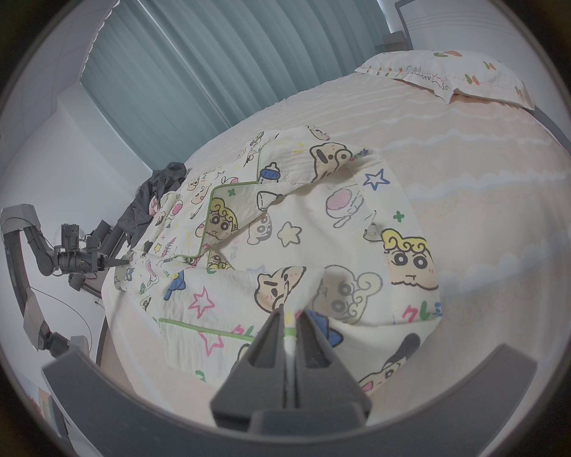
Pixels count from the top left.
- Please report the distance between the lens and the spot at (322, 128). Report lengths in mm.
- Estimated at 252 mm.
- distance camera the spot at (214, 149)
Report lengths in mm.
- Around 699 mm.
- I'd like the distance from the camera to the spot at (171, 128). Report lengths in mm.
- About 1365 mm from the camera.
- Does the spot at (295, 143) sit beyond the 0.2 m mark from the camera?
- no
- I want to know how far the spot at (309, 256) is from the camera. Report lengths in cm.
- The spot at (309, 256) sits about 11.4 cm away.
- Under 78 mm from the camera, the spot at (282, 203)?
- no
